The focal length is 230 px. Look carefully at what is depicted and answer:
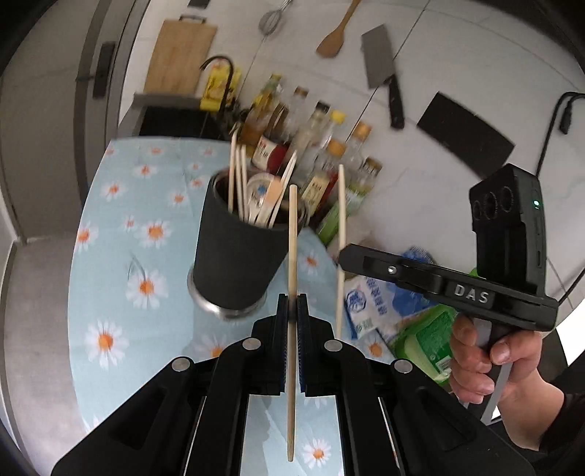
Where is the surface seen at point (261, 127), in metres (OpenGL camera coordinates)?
(-0.093, 0.340, -0.590)

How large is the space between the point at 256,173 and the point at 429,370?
410 millimetres

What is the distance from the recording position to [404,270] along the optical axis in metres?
0.127

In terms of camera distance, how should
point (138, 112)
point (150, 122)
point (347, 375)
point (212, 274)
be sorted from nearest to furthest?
point (347, 375)
point (212, 274)
point (138, 112)
point (150, 122)

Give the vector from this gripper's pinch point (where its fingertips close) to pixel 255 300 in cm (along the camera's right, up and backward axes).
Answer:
(-5.3, -4.0, -16.8)

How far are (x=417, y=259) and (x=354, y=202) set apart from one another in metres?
0.161

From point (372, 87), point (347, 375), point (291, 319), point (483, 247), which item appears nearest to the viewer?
point (347, 375)

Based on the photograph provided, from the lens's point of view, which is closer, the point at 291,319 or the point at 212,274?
the point at 291,319

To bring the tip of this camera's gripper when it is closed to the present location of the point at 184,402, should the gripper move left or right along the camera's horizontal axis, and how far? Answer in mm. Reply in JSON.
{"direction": "left", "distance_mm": 34}

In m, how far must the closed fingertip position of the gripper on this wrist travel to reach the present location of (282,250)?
0.103

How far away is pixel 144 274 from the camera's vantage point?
26.8cm

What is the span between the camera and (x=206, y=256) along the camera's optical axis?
22.9 cm

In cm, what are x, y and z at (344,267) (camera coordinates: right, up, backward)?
(3.7, -1.6, -15.9)

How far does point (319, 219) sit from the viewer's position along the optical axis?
496 mm

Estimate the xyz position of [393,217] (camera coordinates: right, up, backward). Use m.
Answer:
(0.194, 0.053, -0.407)

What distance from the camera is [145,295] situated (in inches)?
9.78

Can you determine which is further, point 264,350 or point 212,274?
point 212,274

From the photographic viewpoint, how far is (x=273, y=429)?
19.9cm

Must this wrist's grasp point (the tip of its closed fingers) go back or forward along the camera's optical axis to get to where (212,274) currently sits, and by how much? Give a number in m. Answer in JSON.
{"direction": "forward", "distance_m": 0.110}

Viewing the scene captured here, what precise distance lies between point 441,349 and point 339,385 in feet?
1.114

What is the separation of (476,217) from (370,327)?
257mm

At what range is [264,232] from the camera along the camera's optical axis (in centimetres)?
19.2

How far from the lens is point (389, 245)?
41.8 centimetres

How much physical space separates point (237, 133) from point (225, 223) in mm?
628

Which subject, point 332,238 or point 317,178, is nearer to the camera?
point 317,178

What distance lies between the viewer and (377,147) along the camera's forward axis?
414mm

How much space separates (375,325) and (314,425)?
0.196m
